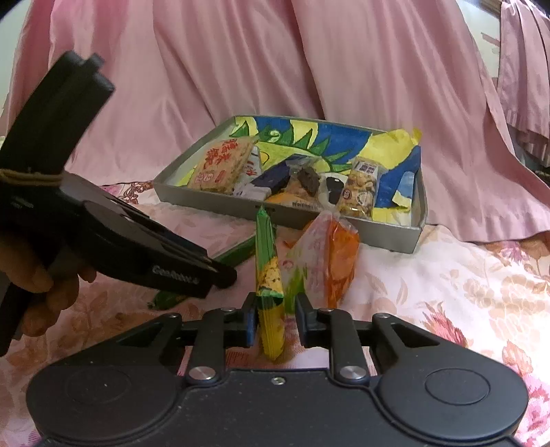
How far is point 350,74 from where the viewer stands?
36.2cm

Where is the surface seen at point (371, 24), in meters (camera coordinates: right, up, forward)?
(0.161, 0.361, 0.306)

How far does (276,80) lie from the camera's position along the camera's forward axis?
0.428 metres

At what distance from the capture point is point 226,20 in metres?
0.366

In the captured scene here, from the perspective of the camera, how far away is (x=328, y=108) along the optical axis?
0.411 meters

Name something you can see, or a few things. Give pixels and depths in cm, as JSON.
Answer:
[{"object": "yellow-green wafer pack", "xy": [268, 275], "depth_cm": 12.7}, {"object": "grey tray", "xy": [395, 237], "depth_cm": 23.3}]

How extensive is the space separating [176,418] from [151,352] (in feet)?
0.086

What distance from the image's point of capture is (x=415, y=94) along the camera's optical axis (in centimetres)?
34.3

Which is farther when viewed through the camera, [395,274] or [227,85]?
[227,85]

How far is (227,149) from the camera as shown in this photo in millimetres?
340

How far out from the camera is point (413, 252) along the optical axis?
0.236 m

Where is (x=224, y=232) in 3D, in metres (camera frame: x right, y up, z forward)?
(-0.055, 0.004, 0.267)

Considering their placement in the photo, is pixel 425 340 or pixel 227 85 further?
pixel 227 85

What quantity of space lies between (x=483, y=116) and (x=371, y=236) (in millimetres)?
343

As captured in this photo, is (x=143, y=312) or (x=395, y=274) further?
(x=395, y=274)

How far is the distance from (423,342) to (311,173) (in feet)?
0.864

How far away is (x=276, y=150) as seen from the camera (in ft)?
1.379

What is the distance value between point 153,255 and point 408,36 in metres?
0.496
